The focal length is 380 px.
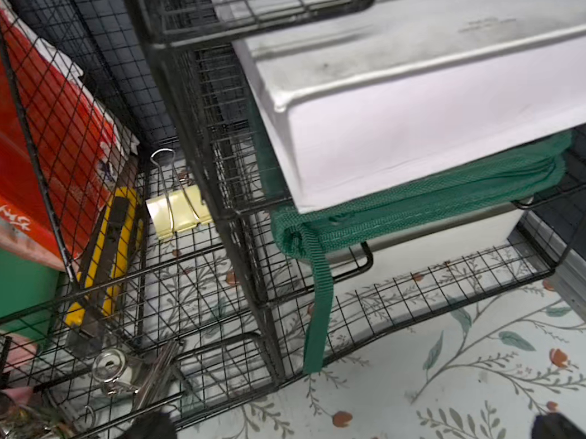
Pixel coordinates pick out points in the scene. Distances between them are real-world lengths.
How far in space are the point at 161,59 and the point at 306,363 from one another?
0.15 meters

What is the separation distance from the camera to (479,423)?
0.21 metres

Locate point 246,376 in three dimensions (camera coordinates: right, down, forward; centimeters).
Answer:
(-2.9, 9.8, 26.2)

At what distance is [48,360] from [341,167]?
275 mm

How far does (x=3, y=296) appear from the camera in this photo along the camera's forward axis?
28.9 centimetres

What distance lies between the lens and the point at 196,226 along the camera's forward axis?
0.36 m

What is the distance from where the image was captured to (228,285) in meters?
0.31

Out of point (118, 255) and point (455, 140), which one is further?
point (118, 255)

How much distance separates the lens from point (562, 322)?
24.1 centimetres

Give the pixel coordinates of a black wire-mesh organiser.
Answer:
[209, 248]

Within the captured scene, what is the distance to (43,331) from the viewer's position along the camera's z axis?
305 mm

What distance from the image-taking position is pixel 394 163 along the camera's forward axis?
0.14m

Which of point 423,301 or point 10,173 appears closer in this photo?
point 423,301

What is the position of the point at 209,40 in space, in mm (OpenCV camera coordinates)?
(-22, -46, 108)

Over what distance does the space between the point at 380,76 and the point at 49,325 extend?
0.31 m

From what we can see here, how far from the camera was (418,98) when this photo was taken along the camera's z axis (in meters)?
0.12

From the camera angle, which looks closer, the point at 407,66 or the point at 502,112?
the point at 407,66

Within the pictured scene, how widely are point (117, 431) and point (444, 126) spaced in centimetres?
25.5
